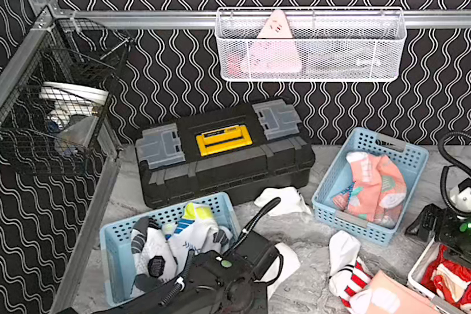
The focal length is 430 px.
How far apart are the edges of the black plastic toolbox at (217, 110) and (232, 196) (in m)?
0.21
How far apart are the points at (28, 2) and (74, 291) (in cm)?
63.0
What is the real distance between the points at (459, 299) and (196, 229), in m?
0.58
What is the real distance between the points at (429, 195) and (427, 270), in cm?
23.8
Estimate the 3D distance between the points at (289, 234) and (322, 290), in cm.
16.5
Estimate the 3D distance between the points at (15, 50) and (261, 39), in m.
0.49
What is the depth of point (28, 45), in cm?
86.5
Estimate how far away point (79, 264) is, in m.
1.03
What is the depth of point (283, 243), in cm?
103.5
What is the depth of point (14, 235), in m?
0.85
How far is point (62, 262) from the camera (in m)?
1.03
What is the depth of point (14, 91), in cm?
78.0
